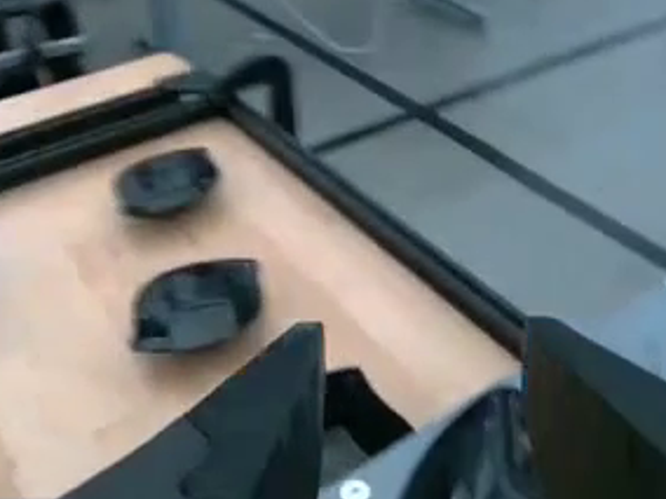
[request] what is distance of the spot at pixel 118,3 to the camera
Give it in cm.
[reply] 331 cm
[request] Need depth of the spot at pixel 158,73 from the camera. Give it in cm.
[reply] 86 cm
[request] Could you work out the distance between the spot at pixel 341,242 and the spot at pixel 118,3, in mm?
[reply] 3058 mm
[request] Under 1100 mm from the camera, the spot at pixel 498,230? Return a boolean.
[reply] False
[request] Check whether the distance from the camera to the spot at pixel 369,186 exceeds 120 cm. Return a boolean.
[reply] True
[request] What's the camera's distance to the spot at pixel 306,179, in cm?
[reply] 68 cm
